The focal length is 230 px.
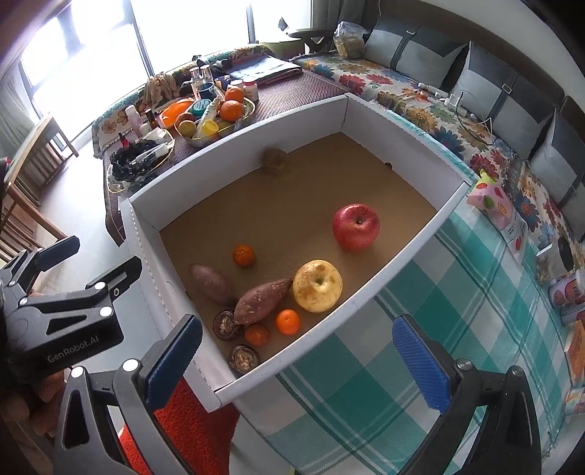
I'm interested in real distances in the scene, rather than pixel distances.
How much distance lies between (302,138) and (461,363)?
0.45 meters

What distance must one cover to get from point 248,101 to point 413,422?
855mm

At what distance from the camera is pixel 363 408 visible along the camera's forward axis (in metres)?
0.25

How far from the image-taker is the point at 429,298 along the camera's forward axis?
1.016 feet

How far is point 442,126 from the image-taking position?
2.138 feet

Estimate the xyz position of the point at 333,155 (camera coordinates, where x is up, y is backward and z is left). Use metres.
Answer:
(0.197, -0.428, -0.076)

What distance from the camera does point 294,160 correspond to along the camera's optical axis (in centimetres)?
41.9

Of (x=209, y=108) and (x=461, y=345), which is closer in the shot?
(x=461, y=345)

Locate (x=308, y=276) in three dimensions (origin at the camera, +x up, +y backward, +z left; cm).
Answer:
(-3.0, -27.2, -1.5)

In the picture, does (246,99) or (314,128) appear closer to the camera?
(314,128)

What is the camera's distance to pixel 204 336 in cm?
26.6

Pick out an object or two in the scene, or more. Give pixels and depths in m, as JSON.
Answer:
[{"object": "yellow apple", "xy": [317, 285], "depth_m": 0.269}, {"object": "box", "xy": [402, 255], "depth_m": 0.231}]

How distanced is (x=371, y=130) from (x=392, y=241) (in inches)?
9.29

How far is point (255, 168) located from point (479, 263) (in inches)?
18.82

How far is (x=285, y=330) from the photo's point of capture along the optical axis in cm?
27.4

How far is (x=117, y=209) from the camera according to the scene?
1.578ft

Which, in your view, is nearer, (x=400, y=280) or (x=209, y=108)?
(x=400, y=280)

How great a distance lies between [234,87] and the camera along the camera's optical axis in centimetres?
55.1
